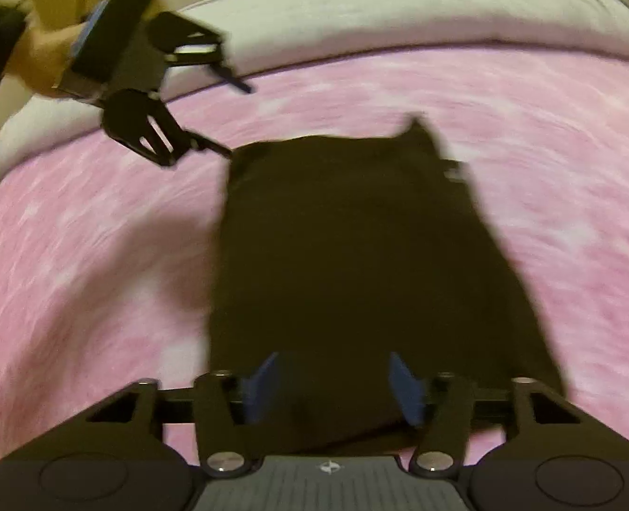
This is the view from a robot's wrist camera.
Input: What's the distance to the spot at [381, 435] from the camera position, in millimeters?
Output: 173 mm
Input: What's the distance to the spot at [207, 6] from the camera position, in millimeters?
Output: 756 mm
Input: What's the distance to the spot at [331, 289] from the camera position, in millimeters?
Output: 253 mm
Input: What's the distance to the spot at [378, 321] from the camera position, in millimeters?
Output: 229 mm
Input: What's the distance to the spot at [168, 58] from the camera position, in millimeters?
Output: 256 mm
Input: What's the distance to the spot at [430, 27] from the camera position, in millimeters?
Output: 566 mm
